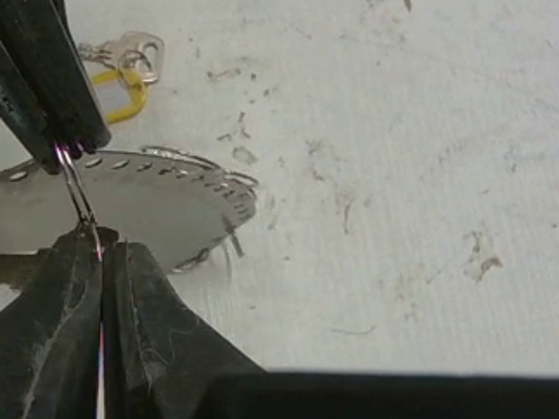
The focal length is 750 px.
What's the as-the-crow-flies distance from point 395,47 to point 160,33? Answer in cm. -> 10.7
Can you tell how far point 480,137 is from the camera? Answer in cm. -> 35.1
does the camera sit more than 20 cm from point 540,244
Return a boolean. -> True
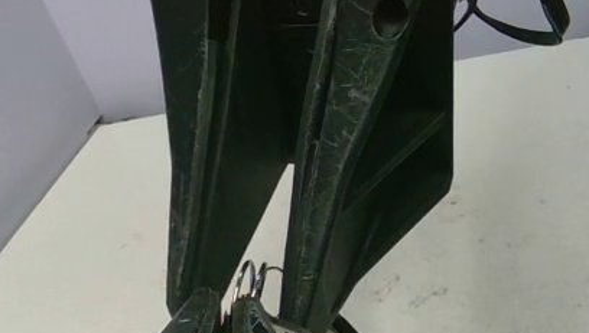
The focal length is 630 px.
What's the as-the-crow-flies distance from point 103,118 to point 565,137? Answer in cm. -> 65.9
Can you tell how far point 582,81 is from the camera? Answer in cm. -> 62.1
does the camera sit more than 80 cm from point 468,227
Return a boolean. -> False
